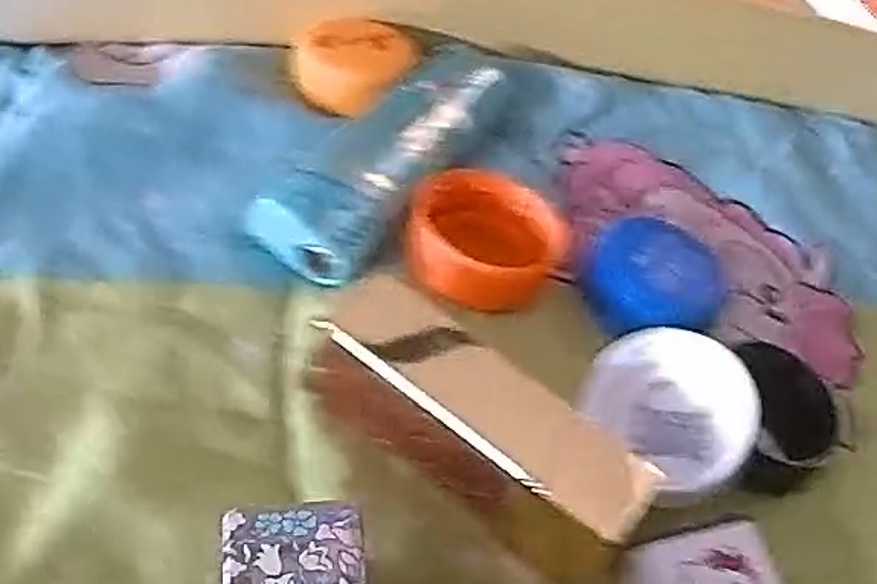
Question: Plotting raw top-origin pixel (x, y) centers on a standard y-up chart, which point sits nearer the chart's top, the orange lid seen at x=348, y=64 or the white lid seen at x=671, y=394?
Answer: the white lid

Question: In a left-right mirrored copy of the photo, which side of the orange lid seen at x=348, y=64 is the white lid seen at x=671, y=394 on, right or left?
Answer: left

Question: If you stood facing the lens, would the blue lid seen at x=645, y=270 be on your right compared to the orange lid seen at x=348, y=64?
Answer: no

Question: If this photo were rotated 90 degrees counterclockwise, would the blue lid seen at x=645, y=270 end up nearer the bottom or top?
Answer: top

